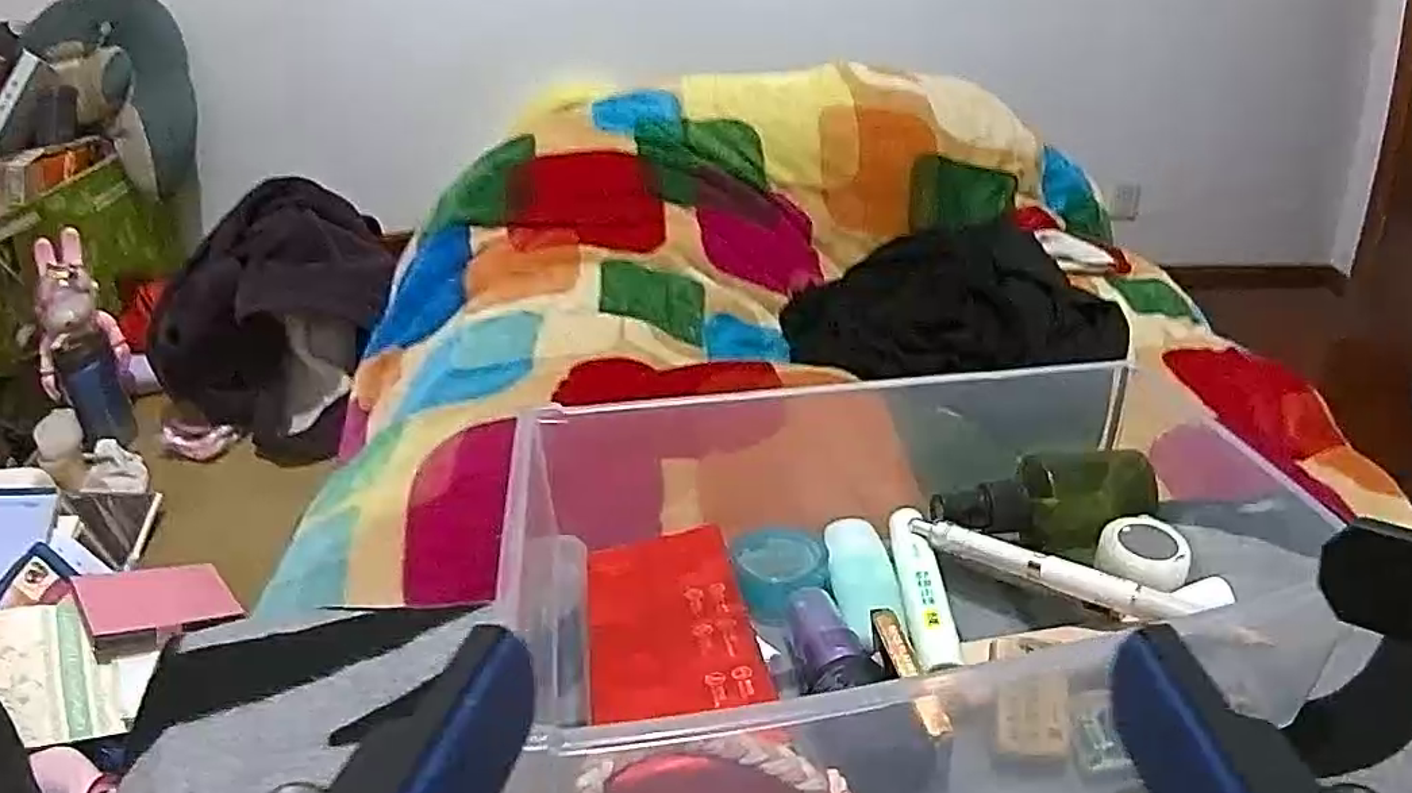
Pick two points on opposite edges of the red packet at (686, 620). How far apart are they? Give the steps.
Actual span ≈ 5.4 cm
Opposite edges: (589, 633), (748, 613)
Apparent span = sqrt((748 - 589)^2 + (633 - 613)^2) = 160 px
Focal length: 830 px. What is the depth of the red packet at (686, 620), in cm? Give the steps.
Distance = focal length * actual span / apparent span = 830 * 5.4 / 160 = 28.0 cm
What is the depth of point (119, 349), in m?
0.78
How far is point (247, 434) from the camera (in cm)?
79.8
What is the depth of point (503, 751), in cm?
9.5
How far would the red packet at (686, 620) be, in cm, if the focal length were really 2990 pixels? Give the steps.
Distance = focal length * actual span / apparent span = 2990 * 5.4 / 160 = 100.9 cm
